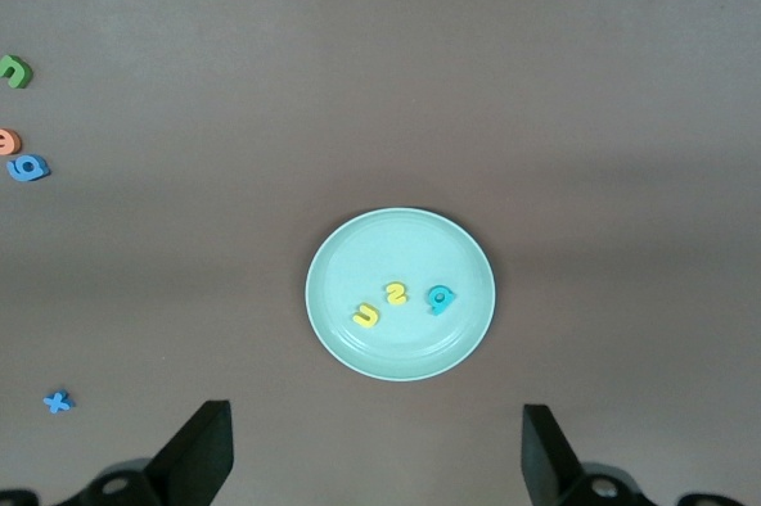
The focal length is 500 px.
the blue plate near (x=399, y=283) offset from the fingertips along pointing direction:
14.6 inches.
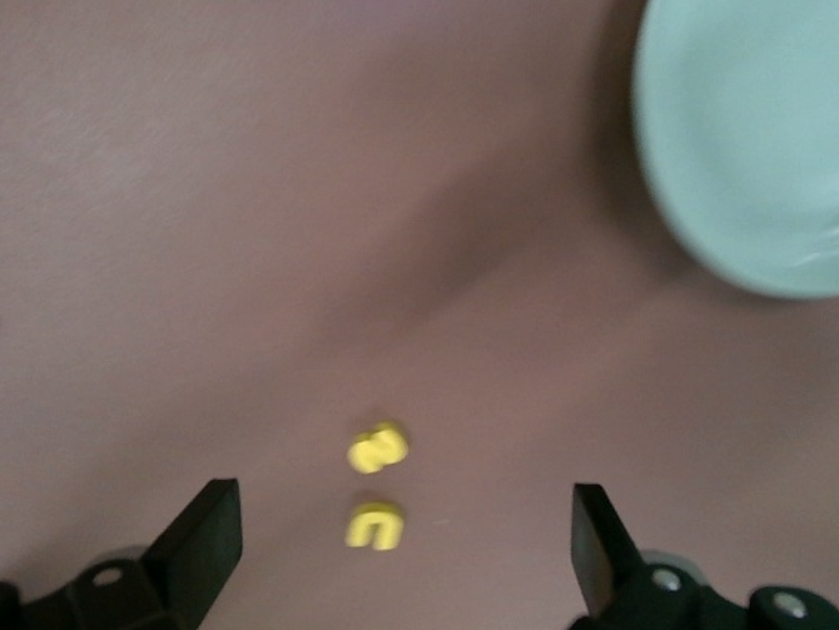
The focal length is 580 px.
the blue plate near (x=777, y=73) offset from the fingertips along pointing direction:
3.7 inches.
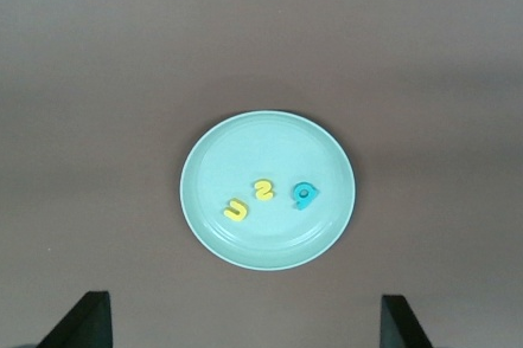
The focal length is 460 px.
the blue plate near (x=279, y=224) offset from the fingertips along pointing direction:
15.0 inches.
